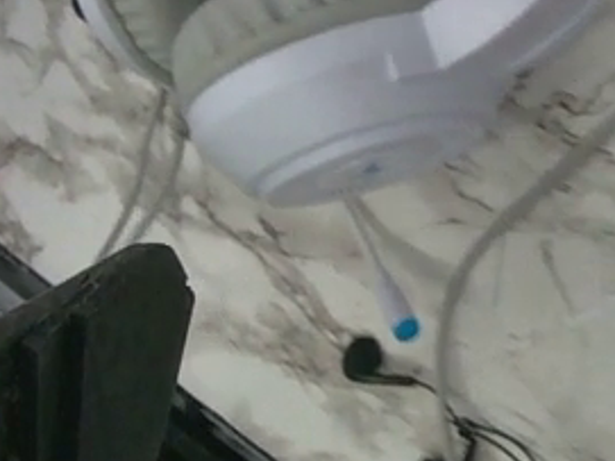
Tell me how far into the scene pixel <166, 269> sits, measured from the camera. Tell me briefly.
In this image, the depth of pixel <166, 269> is roughly 0.149 metres.
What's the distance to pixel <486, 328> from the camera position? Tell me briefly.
Relative to the camera, pixel <486, 328> sits at a depth of 0.354 metres.
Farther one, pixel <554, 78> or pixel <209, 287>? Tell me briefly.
From the camera's viewpoint, the farther of pixel <554, 78> and pixel <209, 287> is pixel <209, 287>.
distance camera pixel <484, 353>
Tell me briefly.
The z-distance from the camera to pixel <484, 353> is 0.356 metres.
